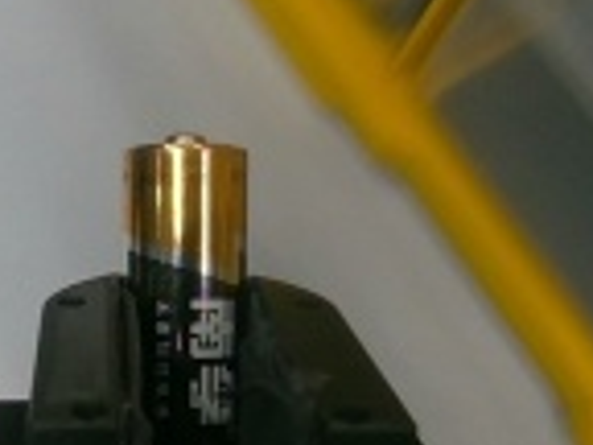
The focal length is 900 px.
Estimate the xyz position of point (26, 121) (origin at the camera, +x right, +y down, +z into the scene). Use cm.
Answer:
(-8.0, -3.1, 26.1)

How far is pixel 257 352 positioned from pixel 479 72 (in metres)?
0.16

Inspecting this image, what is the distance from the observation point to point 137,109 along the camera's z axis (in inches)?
10.70

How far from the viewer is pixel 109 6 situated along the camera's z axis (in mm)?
283

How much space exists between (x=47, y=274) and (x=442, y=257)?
0.12 meters

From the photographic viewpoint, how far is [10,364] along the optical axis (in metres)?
0.23

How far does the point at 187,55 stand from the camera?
0.926 feet

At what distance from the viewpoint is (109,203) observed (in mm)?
258

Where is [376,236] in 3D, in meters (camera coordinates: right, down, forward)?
(0.022, 0.005, 0.275)

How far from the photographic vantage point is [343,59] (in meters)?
0.27

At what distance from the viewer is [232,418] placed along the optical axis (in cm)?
9.0

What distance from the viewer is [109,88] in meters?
0.27

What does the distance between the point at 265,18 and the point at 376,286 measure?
0.09 metres

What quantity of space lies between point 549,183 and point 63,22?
0.485 ft

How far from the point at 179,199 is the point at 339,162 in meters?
0.20

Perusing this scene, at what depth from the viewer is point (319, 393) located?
0.248ft

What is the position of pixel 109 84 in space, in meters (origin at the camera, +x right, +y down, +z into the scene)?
(-0.057, -0.042, 0.272)
